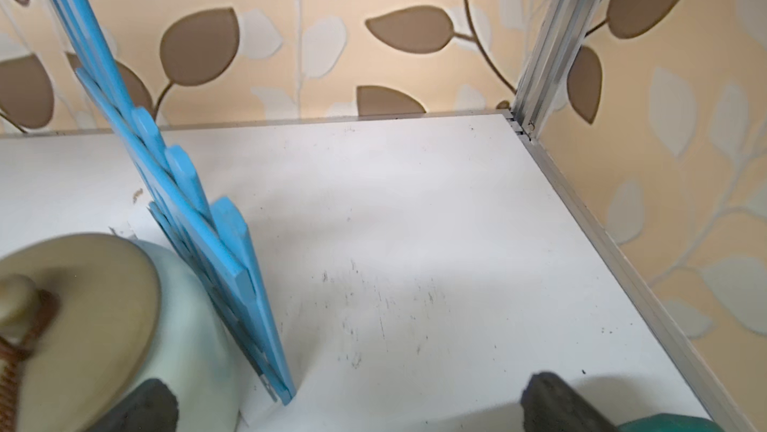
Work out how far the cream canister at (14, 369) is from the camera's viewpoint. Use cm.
13.4 cm
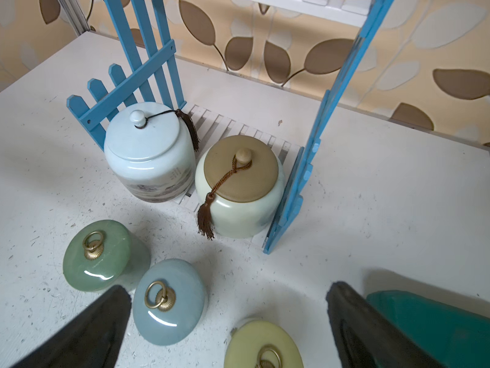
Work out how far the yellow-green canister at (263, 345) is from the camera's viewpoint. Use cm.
20.7 cm
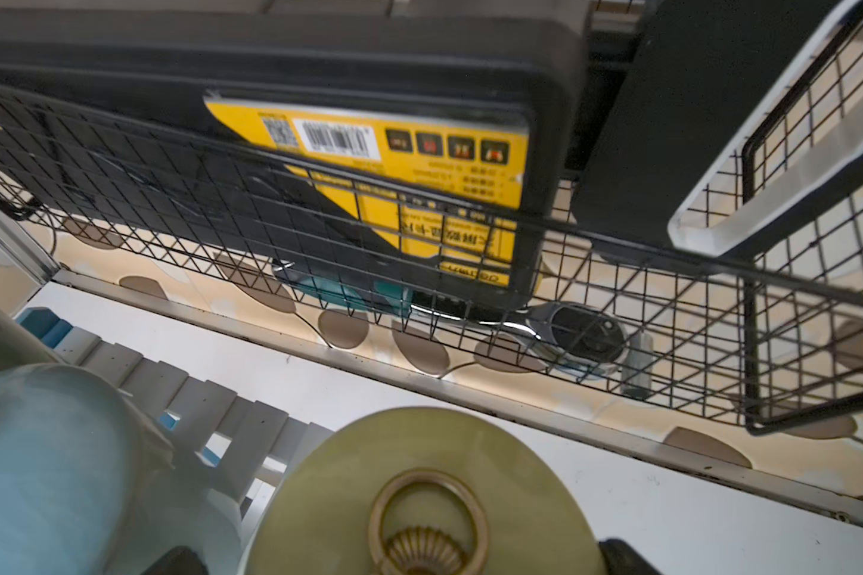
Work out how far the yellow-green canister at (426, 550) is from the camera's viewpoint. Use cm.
7.2 cm
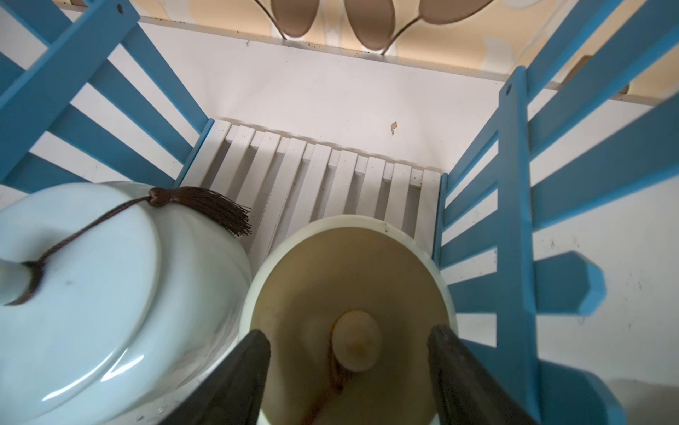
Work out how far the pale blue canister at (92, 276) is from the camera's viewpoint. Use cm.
10.6 cm
